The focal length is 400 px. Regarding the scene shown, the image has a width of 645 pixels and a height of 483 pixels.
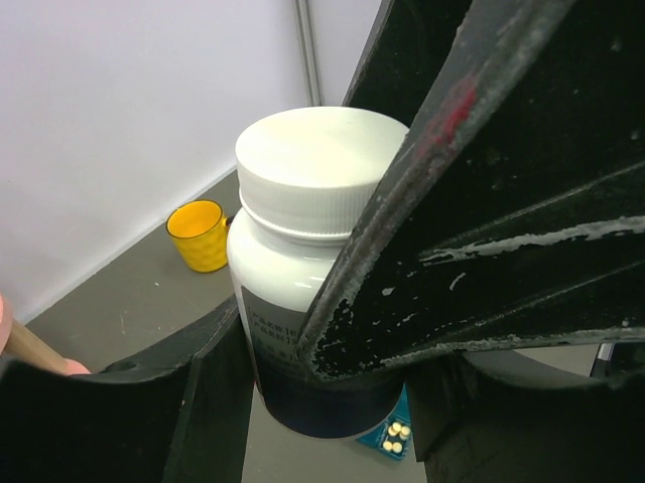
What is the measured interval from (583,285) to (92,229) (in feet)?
2.518

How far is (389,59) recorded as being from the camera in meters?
0.100

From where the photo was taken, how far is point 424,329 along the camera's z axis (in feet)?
0.239

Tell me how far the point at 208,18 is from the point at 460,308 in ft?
2.622

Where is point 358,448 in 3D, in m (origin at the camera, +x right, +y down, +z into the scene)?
(0.034, 0.227, 0.431)

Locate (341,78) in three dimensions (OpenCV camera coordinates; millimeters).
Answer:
(32, -386, 928)

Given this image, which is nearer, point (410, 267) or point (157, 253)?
point (410, 267)

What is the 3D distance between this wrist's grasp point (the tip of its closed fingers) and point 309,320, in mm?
71

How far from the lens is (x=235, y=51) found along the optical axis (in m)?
0.778

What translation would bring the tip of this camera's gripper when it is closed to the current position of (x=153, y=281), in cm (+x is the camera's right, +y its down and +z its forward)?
(-28.6, 4.5, 49.4)

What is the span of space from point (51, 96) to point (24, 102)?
0.117ft

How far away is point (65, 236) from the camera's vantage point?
2.131 ft

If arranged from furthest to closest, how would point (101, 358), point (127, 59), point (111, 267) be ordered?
point (111, 267) > point (127, 59) > point (101, 358)

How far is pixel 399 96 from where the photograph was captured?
10.5cm

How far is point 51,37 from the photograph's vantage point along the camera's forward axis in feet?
1.770

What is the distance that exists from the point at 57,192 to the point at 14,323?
0.256 metres

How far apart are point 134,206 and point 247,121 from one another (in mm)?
305

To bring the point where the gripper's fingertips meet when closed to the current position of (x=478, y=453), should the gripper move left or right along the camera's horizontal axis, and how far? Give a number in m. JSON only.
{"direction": "right", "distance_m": 0.027}

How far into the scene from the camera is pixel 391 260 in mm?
62

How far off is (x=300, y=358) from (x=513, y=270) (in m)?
0.047

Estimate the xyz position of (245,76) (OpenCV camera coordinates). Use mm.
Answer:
(-173, -347, 821)

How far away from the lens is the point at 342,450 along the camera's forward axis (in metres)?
0.431

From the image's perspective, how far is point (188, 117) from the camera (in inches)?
29.59

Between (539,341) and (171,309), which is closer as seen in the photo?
(539,341)

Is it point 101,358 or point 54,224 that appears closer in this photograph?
point 101,358

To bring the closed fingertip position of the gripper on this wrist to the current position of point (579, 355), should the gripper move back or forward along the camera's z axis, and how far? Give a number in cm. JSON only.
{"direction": "forward", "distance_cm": 32.5}

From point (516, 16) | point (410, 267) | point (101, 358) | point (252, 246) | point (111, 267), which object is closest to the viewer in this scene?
point (516, 16)
